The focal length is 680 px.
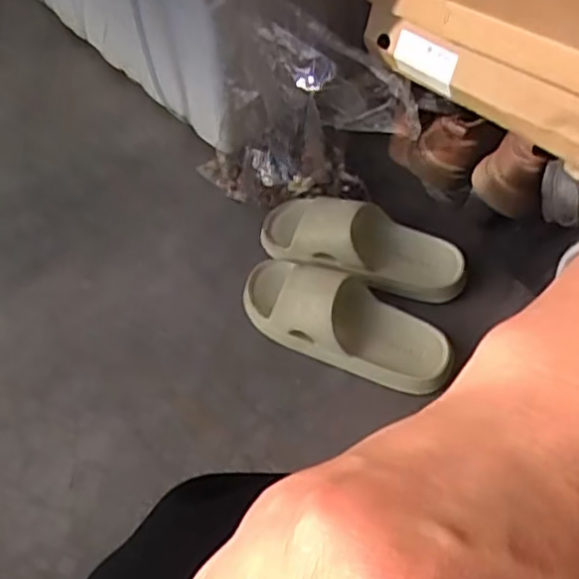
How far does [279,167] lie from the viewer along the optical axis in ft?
2.80

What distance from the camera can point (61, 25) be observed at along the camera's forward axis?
1.03 meters

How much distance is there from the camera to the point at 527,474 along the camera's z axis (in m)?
0.15

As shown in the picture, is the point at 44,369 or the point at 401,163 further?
the point at 401,163

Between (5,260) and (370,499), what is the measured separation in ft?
2.68

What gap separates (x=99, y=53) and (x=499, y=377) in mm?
969

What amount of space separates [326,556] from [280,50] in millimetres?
637

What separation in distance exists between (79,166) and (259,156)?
0.27m

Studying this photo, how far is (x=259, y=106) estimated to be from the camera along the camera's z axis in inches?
31.17

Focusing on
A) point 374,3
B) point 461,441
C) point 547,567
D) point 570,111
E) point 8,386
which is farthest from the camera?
point 8,386

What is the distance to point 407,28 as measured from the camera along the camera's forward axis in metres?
0.65

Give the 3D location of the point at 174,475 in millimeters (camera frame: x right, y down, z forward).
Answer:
(-127, 204, 742)

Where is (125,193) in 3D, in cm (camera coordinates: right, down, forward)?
(-22.3, -13.1, 90.5)

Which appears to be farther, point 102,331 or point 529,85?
point 102,331

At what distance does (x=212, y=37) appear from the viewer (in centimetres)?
74.7

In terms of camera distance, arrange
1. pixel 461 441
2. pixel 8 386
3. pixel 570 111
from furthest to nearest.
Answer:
1. pixel 8 386
2. pixel 570 111
3. pixel 461 441

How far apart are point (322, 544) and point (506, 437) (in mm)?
55

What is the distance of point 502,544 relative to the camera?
0.13 metres

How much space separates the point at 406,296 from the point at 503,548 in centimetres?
70.4

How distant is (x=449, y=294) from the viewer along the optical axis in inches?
32.17

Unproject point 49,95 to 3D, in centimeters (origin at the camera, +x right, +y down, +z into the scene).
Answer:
(-35.4, -28.5, 97.2)

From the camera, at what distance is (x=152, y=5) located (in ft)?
2.44
